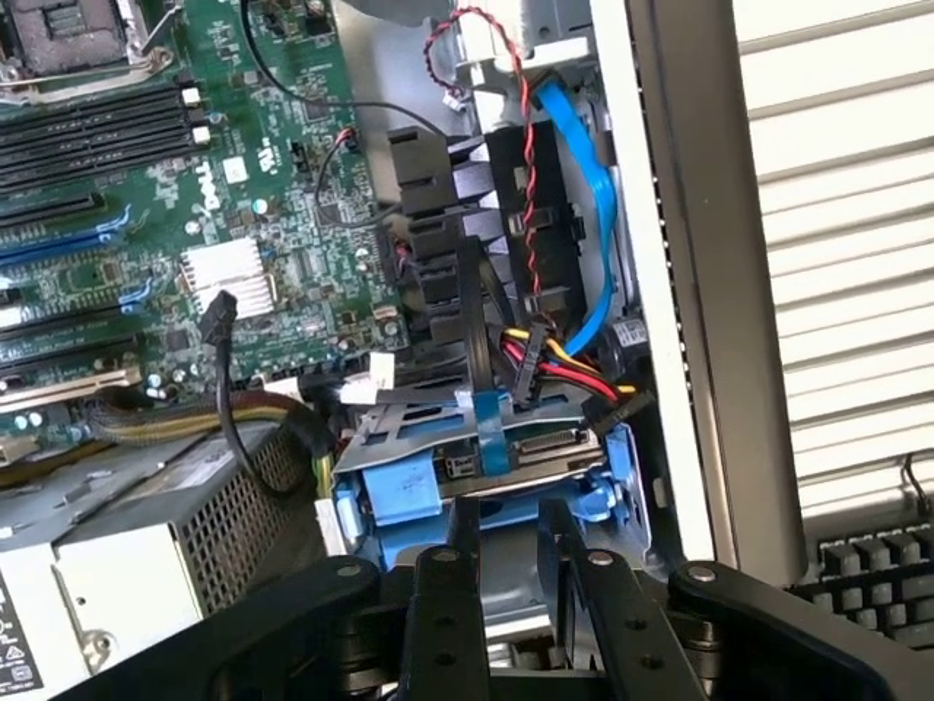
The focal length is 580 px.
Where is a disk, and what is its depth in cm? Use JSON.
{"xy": [415, 489], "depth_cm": 21.8}
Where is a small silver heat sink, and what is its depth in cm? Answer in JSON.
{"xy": [229, 275], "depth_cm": 33.4}
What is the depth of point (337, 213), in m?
0.34
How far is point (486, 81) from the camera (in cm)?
19.4
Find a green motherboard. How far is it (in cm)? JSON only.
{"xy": [218, 190], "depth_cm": 33.4}
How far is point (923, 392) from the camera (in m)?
0.39
